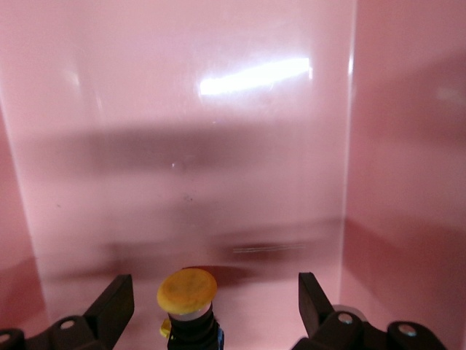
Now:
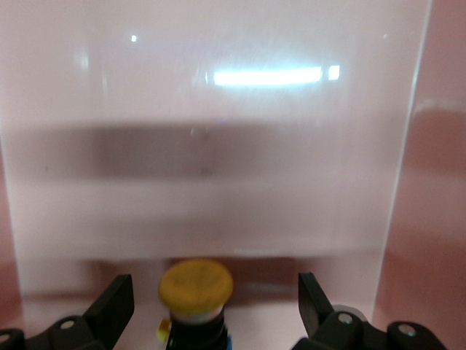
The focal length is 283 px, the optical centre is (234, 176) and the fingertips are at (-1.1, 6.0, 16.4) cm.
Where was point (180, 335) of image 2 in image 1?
[178, 331]
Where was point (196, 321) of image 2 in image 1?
[189, 318]
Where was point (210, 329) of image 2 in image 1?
[202, 323]
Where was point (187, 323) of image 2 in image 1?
[182, 320]
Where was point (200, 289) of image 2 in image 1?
[189, 294]
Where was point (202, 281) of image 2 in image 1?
[190, 287]
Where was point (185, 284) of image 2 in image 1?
[177, 290]
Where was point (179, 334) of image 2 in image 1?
[177, 330]
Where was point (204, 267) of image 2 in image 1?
[193, 275]
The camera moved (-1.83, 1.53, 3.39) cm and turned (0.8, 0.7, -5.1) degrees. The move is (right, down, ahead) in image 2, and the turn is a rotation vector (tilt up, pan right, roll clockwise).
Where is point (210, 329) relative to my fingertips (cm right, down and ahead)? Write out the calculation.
Same point in image 1: (202, 323)
Lens distortion: small
Without the rotation = (202, 323) rotated by (-0.8, -0.7, 5.1) degrees = (185, 325)
Disparity in x = 185 - 210 = -25 px
Pixels from centre = 185 - 234 = -49 px
Depth = (focal length × move right - pixels from centre × move ahead) / disparity = (283 × (-1.83) - (-49) × 3.39) / (-25) = (-517.89 - (-166.11)) / (-25) = -351.78 / (-25) = 14.1 cm
Right of the camera = (x - centre x) × depth / focal length = (210 - 234) × 14.1 / 283 = -1.2 cm
Down from the camera = (y - centre y) × depth / focal length = (329 - 176) × 14.1 / 283 = 7.6 cm
Offset = (right, down, depth) - fingertips = (-1.2, 7.6, 14.1) - (-1.1, 6.0, 16.4) = (-0.1, 1.6, -2.3) cm
If I closed now, would that point be between the fingertips? maybe
